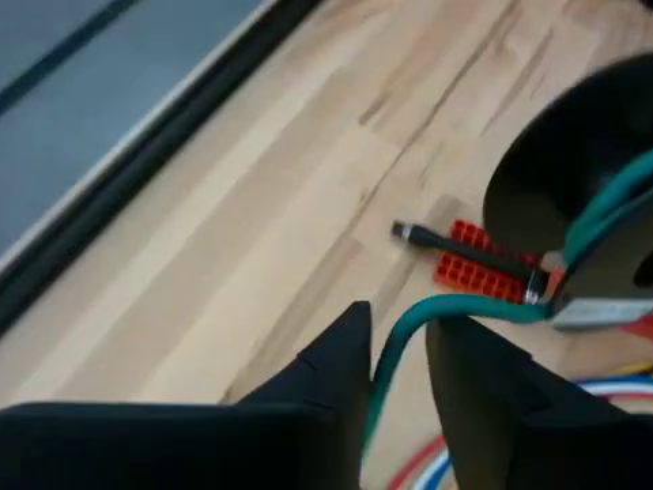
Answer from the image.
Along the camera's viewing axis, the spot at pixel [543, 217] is 12.2 centimeters out.
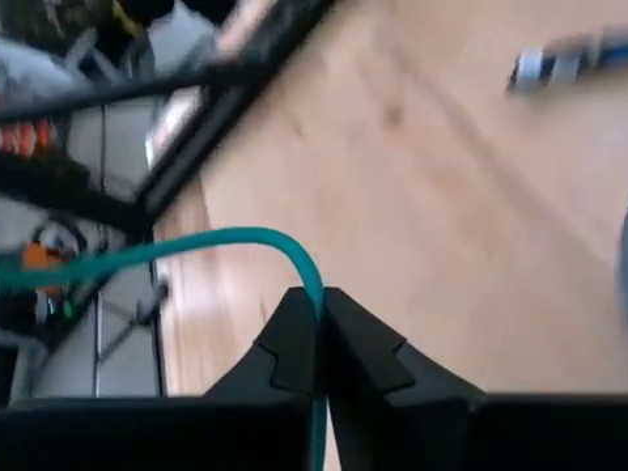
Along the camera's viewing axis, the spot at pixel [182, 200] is 45.3 centimeters out.
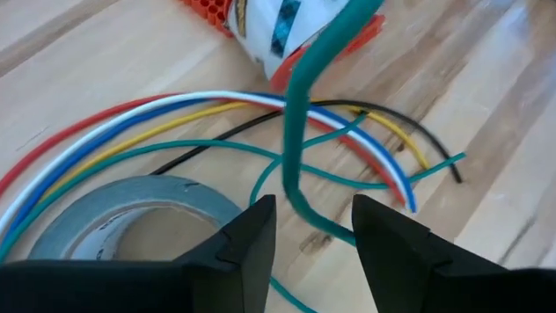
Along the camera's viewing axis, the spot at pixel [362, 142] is 23.4 centimeters out.
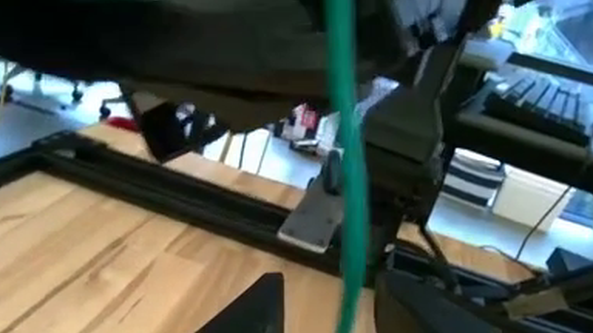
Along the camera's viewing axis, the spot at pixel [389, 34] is 13.8 centimeters out.
